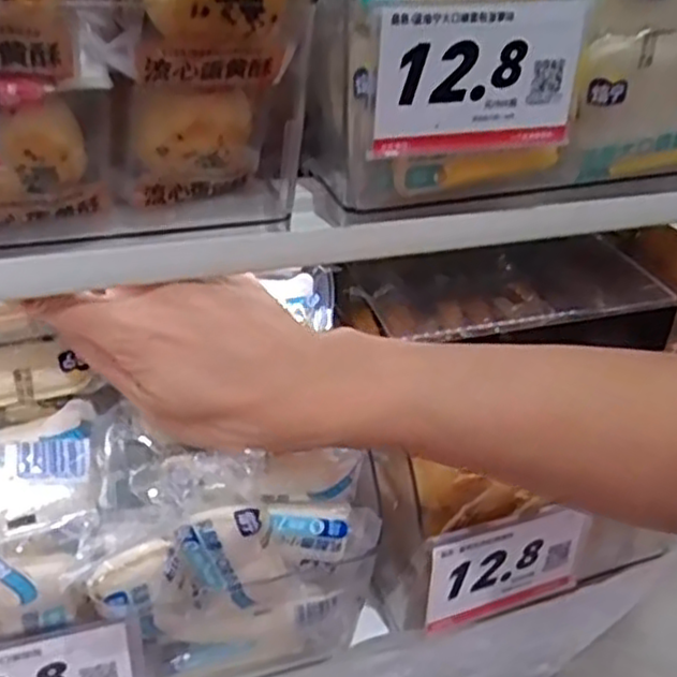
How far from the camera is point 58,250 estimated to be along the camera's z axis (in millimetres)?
322

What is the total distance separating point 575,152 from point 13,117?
0.259 meters

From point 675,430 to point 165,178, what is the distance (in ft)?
0.780

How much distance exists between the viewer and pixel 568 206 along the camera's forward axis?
400 mm

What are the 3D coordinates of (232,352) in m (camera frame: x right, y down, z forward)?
(-0.046, 0.006, 0.335)

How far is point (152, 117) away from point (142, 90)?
0.048ft

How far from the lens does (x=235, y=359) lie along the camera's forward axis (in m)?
0.334

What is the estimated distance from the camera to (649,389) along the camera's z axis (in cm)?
31.1

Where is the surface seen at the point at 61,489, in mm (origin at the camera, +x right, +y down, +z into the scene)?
(-113, 62, 321)

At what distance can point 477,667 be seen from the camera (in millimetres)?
350

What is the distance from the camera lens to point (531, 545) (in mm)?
424

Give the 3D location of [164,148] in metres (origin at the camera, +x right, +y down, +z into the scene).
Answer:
(-0.073, -0.080, 0.326)

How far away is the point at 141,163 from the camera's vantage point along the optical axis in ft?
1.084

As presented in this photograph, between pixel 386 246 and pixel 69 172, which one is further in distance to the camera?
pixel 386 246

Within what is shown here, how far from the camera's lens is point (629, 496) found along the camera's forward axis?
12.54 inches

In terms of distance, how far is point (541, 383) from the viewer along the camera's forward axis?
31.7 centimetres

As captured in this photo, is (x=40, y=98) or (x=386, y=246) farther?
(x=386, y=246)

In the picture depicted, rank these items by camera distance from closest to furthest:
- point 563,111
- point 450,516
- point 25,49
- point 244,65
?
point 25,49, point 244,65, point 563,111, point 450,516

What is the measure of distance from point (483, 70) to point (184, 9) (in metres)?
0.125

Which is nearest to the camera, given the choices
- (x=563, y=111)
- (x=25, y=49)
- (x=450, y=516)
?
(x=25, y=49)

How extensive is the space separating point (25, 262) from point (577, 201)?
0.270 meters

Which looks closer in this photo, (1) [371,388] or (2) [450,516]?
(1) [371,388]

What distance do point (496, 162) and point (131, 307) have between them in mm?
180
